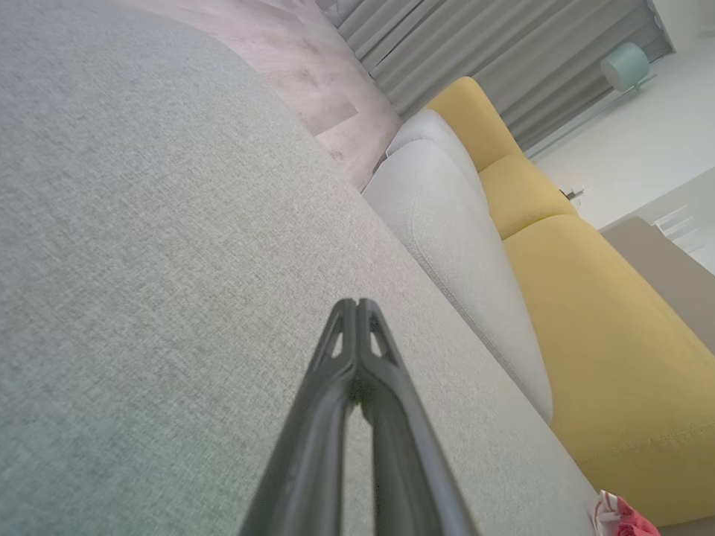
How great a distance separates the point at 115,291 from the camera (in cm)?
13.9

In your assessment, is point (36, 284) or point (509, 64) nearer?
point (36, 284)

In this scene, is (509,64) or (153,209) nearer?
(153,209)

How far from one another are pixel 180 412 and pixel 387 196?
2.576 ft

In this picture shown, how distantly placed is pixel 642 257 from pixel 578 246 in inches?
16.09

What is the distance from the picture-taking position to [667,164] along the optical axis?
1794mm

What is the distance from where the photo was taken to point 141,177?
0.584ft

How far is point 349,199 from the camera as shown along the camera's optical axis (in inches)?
14.81

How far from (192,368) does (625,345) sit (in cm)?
100.4

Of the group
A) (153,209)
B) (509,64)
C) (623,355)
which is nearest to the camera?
(153,209)

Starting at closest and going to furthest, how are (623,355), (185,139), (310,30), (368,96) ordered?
(185,139) < (623,355) < (310,30) < (368,96)

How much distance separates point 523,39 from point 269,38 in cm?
241.3

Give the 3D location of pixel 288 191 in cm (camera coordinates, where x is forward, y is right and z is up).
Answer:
(27.7, -5.2, 5.8)

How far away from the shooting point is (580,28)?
2948 millimetres

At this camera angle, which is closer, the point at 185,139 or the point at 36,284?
the point at 36,284

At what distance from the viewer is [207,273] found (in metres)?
0.176

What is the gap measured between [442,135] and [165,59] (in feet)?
5.823

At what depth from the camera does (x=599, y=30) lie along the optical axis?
115.29 inches

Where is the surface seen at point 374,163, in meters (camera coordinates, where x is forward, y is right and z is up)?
(1.952, 0.086, 0.554)

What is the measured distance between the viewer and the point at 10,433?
9.7 centimetres

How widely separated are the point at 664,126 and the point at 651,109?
1.248 feet

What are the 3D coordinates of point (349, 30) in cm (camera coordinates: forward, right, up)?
(323.3, -7.1, 208.2)

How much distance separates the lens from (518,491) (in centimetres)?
29.6
